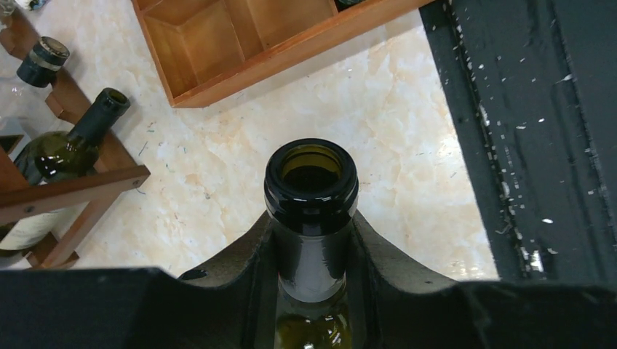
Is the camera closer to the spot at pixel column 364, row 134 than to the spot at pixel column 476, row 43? no
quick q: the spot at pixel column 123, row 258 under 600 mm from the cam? yes
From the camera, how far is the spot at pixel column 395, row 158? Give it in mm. 280 mm
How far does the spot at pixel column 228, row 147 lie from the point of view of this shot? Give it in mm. 335 mm
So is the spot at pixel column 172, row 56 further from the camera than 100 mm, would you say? yes
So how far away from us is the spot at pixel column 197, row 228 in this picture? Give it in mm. 370 mm
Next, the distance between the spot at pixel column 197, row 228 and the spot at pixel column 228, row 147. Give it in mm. 109 mm
